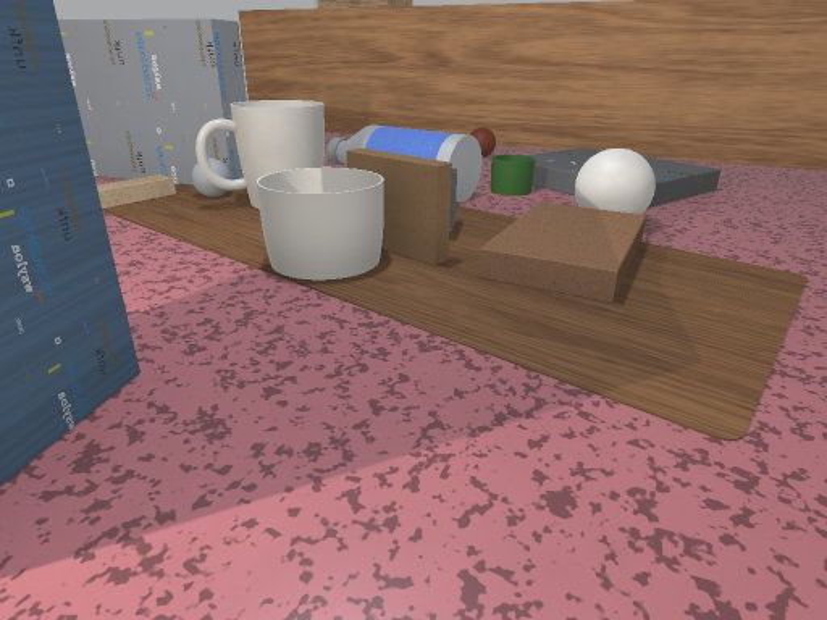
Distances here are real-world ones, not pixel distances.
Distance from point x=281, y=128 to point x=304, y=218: 18.2 cm
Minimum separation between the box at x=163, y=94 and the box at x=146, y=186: 3.6 cm
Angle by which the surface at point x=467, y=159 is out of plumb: 0 deg
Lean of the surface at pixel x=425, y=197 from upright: 0 deg
